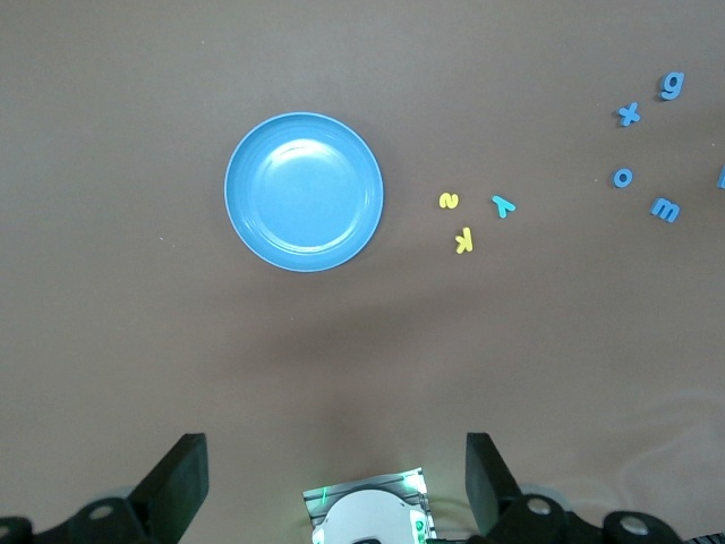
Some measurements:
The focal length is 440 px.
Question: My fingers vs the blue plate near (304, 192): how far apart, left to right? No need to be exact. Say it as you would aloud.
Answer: left seventy millimetres

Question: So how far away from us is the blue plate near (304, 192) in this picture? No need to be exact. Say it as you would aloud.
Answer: five hundred sixty-six millimetres

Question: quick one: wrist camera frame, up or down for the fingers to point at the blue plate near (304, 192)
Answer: up

